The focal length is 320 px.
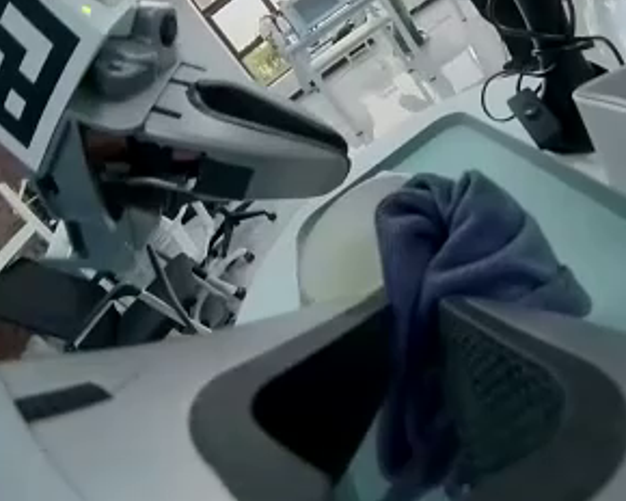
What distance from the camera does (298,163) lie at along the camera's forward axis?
155 mm

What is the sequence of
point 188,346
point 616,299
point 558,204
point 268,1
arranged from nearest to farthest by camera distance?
1. point 188,346
2. point 616,299
3. point 558,204
4. point 268,1

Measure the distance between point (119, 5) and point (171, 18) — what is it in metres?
0.03

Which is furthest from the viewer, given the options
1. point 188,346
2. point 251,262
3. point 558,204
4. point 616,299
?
point 251,262

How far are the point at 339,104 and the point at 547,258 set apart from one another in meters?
2.20

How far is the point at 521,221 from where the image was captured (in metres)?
0.10

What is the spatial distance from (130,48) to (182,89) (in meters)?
0.03

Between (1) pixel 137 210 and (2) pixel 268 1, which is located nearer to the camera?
(1) pixel 137 210

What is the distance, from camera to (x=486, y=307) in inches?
3.47

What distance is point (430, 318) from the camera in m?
0.11

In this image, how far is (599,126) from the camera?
0.12m

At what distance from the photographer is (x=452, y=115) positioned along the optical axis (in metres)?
0.33

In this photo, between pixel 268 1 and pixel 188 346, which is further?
pixel 268 1

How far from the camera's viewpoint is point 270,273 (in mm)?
406

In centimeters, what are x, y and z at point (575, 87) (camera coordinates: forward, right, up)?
(17.0, 19.4, 11.1)

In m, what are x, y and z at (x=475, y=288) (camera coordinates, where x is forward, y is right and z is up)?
(0.106, 0.054, -0.015)

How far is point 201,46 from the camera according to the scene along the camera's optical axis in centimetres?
381.3

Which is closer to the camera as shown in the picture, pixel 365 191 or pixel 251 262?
pixel 365 191

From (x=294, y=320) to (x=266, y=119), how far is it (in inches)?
5.26

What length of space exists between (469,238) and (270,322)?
2.76 inches

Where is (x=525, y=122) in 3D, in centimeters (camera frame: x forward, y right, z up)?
(20.6, 16.6, 9.3)

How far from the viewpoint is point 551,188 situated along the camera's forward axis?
0.20 m

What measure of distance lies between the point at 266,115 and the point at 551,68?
0.701ft
